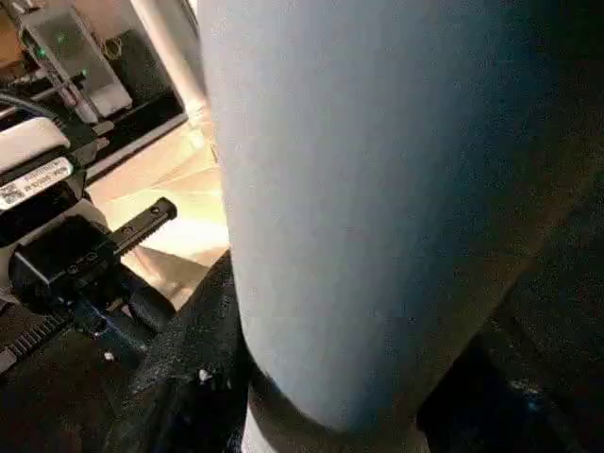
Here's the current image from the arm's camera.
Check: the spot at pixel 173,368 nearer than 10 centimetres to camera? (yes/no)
Yes.
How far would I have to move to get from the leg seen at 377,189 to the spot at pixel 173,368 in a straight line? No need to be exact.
Roughly 5 centimetres.
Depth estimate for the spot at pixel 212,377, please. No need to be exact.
Roughly 7 centimetres.
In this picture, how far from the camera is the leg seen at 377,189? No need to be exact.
Roughly 4 centimetres.
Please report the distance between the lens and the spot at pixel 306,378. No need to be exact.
Roughly 7 centimetres.
